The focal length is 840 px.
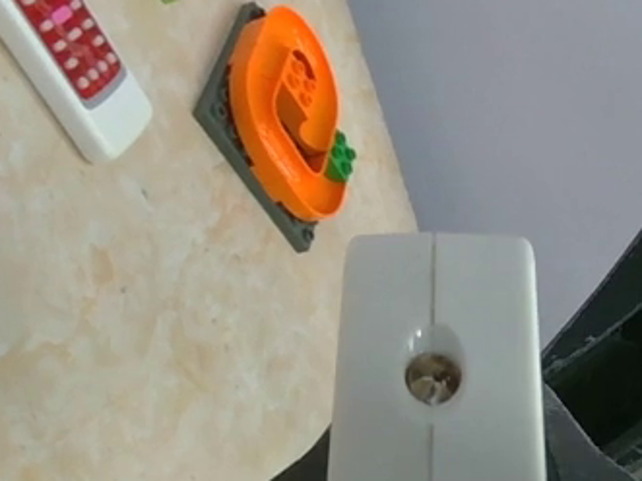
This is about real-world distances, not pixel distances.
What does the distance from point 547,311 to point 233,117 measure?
445mm

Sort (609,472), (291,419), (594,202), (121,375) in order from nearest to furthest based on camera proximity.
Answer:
(609,472), (121,375), (291,419), (594,202)

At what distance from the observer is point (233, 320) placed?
51.8cm

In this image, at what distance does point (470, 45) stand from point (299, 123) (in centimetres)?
28.7

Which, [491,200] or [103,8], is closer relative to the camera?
[103,8]

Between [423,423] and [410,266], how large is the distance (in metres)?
0.02

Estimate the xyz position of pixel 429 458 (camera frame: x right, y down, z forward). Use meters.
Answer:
(0.010, 0.020, 0.074)

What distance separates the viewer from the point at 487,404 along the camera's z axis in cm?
7.6

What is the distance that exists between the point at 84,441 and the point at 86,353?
0.04 metres

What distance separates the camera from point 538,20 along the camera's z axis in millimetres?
776

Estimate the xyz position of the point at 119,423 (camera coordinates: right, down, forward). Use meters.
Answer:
(-0.095, 0.088, 0.417)

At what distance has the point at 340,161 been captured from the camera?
2.071 feet

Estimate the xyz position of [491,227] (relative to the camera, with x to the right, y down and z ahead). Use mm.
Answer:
(177, -13, 851)

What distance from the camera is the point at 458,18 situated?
2.644 feet

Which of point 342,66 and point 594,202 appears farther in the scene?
point 594,202

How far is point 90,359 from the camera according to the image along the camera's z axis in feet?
1.35

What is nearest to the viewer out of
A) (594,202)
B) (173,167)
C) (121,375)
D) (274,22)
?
(121,375)

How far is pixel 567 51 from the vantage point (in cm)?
77.2

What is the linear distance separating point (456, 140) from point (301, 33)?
0.868 ft

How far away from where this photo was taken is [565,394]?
21.0 cm

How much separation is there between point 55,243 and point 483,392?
36.0 centimetres

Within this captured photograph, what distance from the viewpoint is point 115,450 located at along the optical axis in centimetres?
41.0

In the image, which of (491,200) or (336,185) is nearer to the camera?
(336,185)
